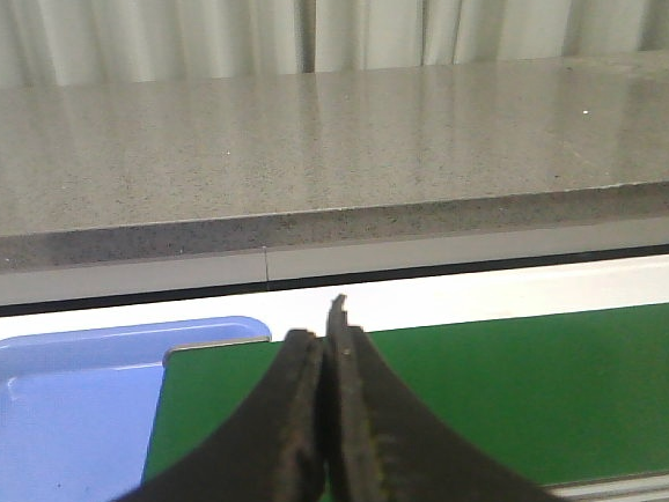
> Between the point at (345, 336) and the point at (369, 455), which is nearer the lens? Format: JSON
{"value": "point at (369, 455)"}
> Work out how much farther the point at (120, 256) lies from the camera than the point at (255, 381) does. Give it in m. Format: JSON
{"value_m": 0.178}
> Measure the straight-line distance from the point at (369, 455) to the point at (120, 256). Give it in m. Format: JSON
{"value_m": 0.556}
> Of the point at (533, 46) and the point at (449, 294), which is a longer way from the camera? Format: JSON
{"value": "point at (533, 46)"}
> What's the range from the camera to the point at (326, 30)? Give it in m. Format: JSON
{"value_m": 1.117}
> Find the distance between the point at (326, 30) and the point at (255, 381). Give it in m. Format: JSON
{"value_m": 0.890}
